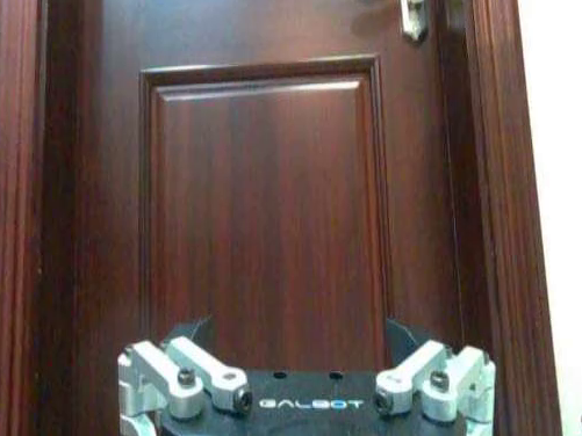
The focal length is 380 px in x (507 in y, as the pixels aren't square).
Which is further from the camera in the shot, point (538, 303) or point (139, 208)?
point (139, 208)

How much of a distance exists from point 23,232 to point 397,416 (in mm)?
605

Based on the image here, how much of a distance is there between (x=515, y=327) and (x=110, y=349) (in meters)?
0.63

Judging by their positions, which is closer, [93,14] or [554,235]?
[554,235]

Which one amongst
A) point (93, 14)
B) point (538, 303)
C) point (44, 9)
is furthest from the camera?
point (93, 14)

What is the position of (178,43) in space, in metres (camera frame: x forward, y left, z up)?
(0.689, 0.210, 0.244)

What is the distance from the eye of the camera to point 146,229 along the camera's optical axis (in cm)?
65.7

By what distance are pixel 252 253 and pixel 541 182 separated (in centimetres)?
45.8

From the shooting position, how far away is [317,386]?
5.16 inches

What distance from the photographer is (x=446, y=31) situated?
65.9 centimetres

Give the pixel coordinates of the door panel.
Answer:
(265, 211)

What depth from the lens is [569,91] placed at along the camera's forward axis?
583mm

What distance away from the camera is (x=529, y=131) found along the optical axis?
55.9 centimetres

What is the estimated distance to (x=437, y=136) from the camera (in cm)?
67.6

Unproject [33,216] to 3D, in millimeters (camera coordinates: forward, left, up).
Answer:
(555, 389, 2)

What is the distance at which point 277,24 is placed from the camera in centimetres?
69.6

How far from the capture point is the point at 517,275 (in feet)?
1.78

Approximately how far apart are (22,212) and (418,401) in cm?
61.3
